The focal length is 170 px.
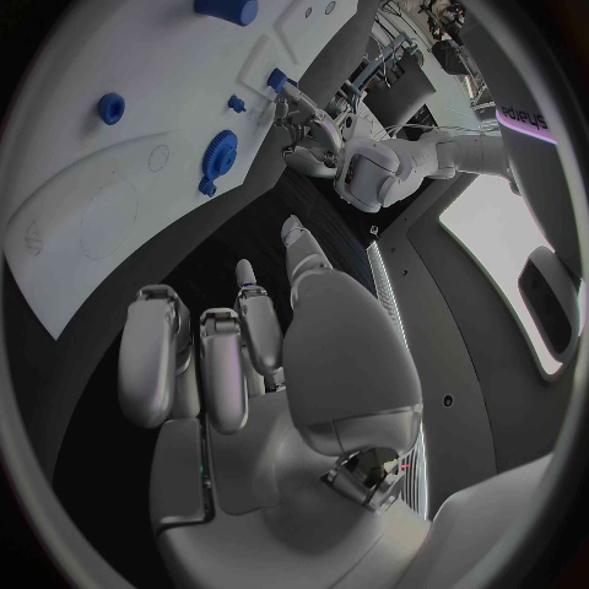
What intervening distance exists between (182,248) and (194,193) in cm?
11.7

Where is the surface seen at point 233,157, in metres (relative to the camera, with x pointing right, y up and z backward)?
(-0.078, 0.153, -0.194)

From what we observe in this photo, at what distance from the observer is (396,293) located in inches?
78.85

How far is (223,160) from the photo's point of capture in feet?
0.575

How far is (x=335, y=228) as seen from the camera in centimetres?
223.7

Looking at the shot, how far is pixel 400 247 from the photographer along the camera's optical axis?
2276 mm

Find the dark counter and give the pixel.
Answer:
(246, 237)

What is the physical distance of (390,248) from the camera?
2426 mm

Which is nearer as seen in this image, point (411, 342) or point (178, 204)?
point (178, 204)

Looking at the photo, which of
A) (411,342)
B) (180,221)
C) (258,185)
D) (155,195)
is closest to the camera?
(155,195)

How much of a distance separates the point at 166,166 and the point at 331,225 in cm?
230.1

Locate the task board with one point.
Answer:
(111, 198)

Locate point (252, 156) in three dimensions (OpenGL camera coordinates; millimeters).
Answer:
(-77, 227, -292)

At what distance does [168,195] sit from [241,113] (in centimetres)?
12.6

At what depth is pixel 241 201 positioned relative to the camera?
455 millimetres

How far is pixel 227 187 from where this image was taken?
29.0 centimetres

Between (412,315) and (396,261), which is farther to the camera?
(396,261)

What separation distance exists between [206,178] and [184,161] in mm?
54

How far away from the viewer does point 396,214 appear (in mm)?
2603
